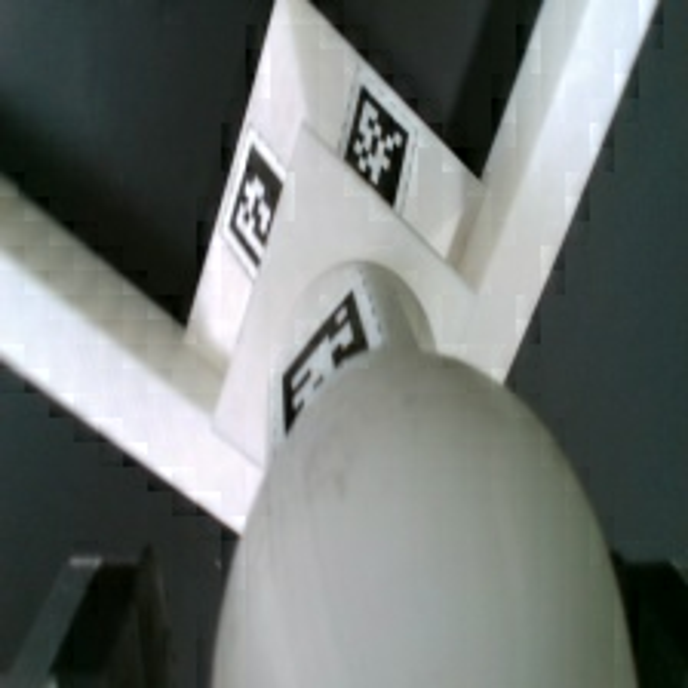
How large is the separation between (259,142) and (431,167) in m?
0.063

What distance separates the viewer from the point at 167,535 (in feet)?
0.711

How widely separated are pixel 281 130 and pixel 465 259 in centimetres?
7.7

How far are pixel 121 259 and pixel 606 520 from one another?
0.761 feet

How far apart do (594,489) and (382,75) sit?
153mm

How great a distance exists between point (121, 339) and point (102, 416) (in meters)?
0.017

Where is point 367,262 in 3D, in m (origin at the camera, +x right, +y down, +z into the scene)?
(0.005, -0.011, 0.125)

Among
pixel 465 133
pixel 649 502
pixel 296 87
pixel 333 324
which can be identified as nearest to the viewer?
pixel 333 324

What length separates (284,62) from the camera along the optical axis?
168mm

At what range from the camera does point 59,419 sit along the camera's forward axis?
0.199 meters

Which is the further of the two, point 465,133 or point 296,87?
point 465,133

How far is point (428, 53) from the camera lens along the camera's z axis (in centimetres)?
18.5

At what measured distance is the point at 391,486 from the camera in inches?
2.61

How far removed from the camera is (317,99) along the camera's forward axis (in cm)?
16.8

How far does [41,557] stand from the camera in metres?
0.212

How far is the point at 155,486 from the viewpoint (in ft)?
0.692

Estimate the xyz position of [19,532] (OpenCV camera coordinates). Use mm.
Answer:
(-141, 47, 209)

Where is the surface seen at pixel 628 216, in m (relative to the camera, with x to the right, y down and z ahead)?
(0.119, -0.029, 0.208)

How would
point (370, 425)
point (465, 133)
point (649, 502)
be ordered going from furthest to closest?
1. point (649, 502)
2. point (465, 133)
3. point (370, 425)

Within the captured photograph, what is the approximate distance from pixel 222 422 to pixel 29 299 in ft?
0.239

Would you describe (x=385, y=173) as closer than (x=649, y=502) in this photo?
Yes

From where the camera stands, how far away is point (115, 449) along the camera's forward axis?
0.673 ft
